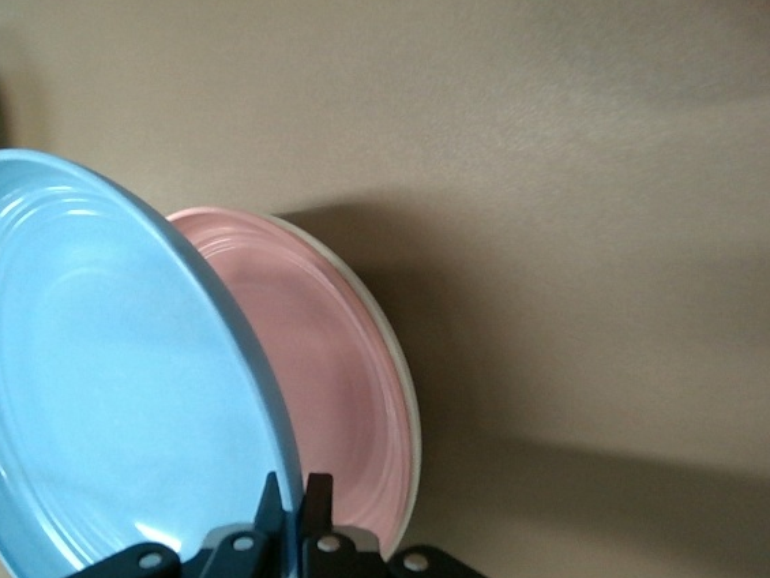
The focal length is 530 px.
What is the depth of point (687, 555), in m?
0.180
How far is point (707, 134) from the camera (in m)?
0.156
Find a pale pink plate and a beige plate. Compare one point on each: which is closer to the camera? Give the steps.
Pale pink plate: pixel (334, 381), depth ~ 24.3 cm
Beige plate: pixel (412, 409), depth ~ 21.0 cm
Depths: 21.0 < 24.3
Closer: beige plate
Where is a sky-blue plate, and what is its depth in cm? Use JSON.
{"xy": [90, 381], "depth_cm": 19.3}
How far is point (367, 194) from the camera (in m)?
0.231
